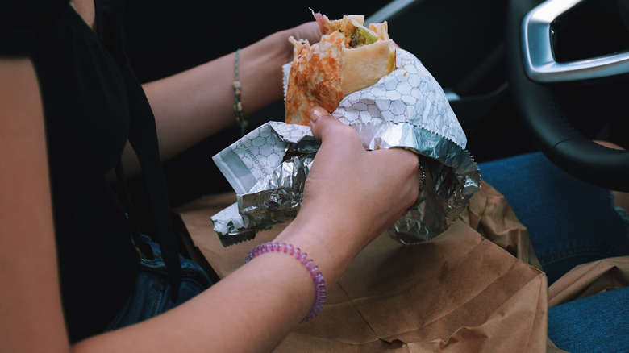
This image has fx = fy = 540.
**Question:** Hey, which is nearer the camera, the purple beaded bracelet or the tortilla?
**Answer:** The purple beaded bracelet

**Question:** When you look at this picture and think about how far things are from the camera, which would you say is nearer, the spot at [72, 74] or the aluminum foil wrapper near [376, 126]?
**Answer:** The spot at [72, 74]

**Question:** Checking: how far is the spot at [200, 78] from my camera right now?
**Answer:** 63.8 cm

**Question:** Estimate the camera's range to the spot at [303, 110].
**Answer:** 50.5 cm

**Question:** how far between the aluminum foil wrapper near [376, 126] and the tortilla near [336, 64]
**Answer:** 6.7 cm

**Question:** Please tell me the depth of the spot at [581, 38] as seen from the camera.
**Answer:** 68.3 cm

